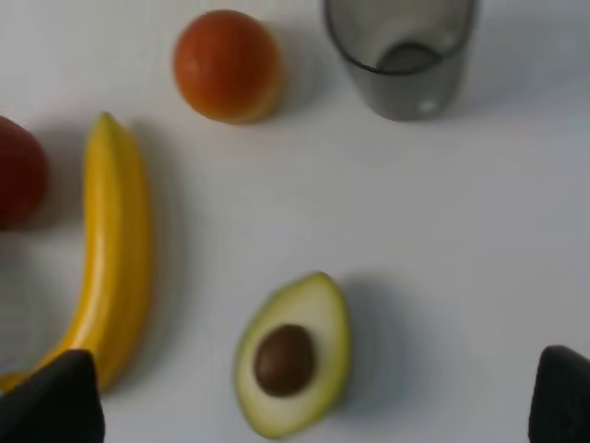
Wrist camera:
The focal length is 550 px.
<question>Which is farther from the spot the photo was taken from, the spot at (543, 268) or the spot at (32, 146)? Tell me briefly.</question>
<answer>the spot at (32, 146)</answer>
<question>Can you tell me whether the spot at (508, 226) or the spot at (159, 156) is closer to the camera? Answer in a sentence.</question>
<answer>The spot at (508, 226) sits closer.</answer>
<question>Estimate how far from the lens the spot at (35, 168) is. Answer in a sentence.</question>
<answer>It's about 36.0 centimeters away.</answer>
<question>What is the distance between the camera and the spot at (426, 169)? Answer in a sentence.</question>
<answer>It's 33.0 centimeters away.</answer>
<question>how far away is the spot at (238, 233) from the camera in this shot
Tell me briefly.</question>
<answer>Looks like 35.0 centimeters.</answer>
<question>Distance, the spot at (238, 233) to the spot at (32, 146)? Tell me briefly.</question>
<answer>14.5 centimeters</answer>
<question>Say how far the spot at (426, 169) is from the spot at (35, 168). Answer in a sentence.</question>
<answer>The distance is about 24.6 centimeters.</answer>
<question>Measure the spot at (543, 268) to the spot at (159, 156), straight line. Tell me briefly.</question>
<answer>Just about 24.4 centimeters.</answer>
